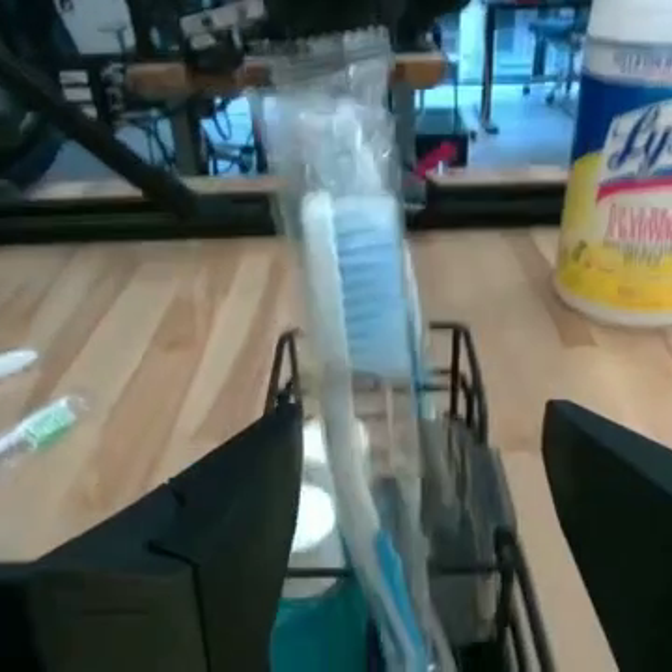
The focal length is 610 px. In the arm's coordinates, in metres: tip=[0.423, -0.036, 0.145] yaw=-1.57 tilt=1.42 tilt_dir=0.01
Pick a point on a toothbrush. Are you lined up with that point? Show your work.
Toothbrush: at (10, 363)
Where the gripper would land if it went straight down: below the picture
Offset right in the picture: about -0.259 m
Offset up in the picture: about 0.246 m
Picture right, in the arm's axes = (cos(yaw), sin(yaw)) = (cos(-1.57), sin(-1.57)) = (0.001, -1.000)
Picture up, in the arm's axes = (-sin(yaw), cos(yaw)) = (1.000, 0.001)
Move = offset right * picture right + offset up * picture up = -0.259 * (0.001, -1.000) + 0.246 * (1.000, 0.001) = (0.246, 0.259) m
Goal = tip + move = (0.423, -0.036) + (0.246, 0.259) = (0.669, 0.223) m
Length of the move = sqrt(0.246^2 + 0.259^2) = 0.357 m
Lined up (within 0.02 m)? 0.357 >= 0.02, so no
